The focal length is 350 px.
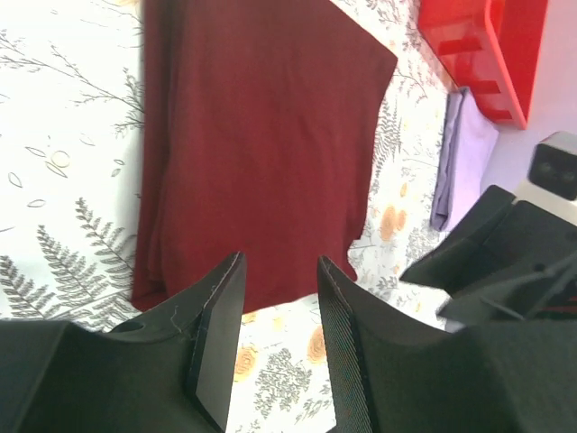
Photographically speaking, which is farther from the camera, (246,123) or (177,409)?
(246,123)

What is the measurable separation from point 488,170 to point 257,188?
26.21 inches

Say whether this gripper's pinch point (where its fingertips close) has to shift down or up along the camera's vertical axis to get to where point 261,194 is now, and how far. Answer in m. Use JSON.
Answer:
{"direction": "up", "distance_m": 0.035}

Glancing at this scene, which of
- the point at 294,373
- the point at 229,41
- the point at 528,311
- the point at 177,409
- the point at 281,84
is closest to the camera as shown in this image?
the point at 177,409

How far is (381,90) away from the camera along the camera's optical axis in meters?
0.325

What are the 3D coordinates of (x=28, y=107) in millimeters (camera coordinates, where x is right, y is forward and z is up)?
(-103, 142, 45)

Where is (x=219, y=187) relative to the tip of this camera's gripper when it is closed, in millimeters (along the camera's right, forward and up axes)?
(-34, 55, 37)

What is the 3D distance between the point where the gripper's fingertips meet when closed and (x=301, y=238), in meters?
0.118

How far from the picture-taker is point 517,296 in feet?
0.857

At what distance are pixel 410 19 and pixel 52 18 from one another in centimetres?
38.4

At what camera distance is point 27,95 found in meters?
0.141

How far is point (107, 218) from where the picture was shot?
0.172m

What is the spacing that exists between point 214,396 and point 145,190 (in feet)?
0.408

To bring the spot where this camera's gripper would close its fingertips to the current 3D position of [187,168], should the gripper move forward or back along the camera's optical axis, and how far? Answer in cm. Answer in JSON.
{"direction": "forward", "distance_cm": 3.8}

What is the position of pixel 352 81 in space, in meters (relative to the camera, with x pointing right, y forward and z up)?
(0.059, 0.292, 0.115)

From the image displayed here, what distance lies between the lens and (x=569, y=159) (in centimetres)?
25.7

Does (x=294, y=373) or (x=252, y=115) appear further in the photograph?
(x=294, y=373)

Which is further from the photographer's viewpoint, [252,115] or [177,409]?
[252,115]

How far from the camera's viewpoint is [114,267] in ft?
0.586

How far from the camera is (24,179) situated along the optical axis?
14.4 cm

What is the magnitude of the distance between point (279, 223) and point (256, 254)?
0.029 meters

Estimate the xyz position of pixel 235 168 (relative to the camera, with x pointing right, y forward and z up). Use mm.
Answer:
(-27, 213, 31)

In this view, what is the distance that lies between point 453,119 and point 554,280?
0.350 m

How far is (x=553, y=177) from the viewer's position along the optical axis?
0.897 feet

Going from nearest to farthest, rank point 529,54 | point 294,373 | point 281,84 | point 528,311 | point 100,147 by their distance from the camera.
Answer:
point 100,147 < point 281,84 < point 528,311 < point 294,373 < point 529,54

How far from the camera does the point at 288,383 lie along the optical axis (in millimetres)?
313

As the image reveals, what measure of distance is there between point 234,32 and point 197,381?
0.192 m
